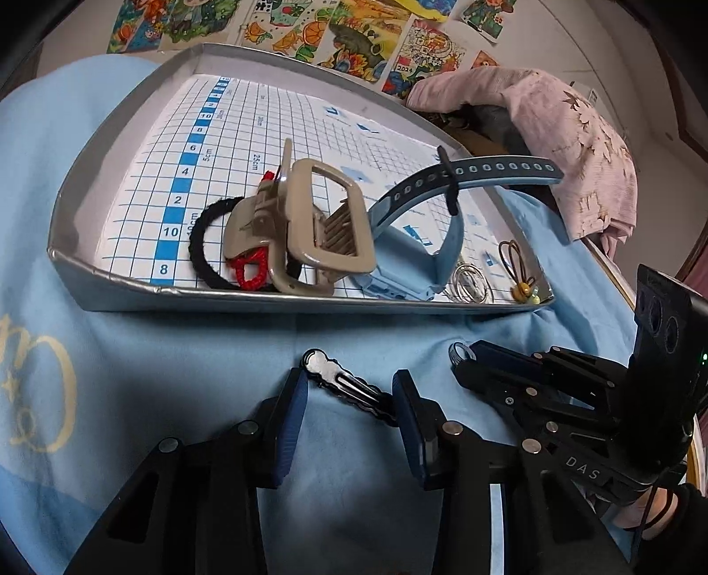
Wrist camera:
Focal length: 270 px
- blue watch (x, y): (398, 248)
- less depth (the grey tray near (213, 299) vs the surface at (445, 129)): The grey tray near (213, 299)
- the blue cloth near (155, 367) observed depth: 71 mm
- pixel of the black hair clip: (343, 383)
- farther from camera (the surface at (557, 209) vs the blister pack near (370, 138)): No blister pack visible
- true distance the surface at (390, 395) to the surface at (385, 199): 81 mm
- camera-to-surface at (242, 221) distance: 97 mm
